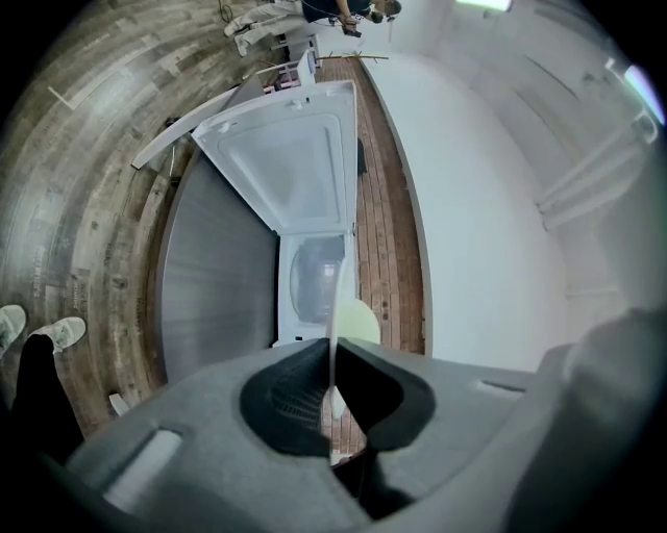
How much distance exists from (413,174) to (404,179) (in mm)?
141

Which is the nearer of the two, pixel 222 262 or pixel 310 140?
pixel 310 140

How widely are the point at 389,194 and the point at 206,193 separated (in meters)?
1.067

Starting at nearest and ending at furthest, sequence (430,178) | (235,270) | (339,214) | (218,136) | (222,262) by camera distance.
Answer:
(218,136) → (222,262) → (235,270) → (339,214) → (430,178)

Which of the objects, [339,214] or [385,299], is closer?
[339,214]

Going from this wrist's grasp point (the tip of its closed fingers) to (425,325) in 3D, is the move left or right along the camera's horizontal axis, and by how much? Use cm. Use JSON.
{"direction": "right", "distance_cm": 52.2}

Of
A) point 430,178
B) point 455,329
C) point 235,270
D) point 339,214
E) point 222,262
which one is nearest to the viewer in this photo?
point 222,262

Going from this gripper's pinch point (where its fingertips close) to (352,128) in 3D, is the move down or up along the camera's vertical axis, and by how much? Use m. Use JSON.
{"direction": "up", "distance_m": 0.244}

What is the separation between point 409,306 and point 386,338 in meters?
0.235

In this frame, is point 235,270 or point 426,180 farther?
point 426,180

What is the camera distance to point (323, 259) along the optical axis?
0.512m

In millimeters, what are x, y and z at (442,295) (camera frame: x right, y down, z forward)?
(585, 162, 738)

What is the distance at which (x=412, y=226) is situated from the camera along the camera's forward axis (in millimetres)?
949

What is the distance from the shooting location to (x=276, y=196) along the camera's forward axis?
0.316 meters

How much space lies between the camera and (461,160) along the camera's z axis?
0.870 metres

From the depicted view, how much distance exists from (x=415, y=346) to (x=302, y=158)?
1042 mm

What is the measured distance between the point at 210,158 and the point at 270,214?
194mm

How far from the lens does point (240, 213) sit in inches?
12.25

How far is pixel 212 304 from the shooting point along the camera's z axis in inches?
9.08

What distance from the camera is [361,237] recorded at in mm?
974

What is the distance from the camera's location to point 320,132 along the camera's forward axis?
184 mm

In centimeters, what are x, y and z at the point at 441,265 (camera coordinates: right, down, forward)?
(59.3, 0.5, 76.5)

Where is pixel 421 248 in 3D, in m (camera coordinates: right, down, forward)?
(0.519, -0.099, 0.852)

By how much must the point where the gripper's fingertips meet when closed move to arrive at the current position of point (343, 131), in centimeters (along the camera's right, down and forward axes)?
(0.6, -24.2, 7.2)

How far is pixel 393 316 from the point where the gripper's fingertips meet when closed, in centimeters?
87.2

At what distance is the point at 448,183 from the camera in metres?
0.847

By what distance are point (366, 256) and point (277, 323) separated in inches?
25.93
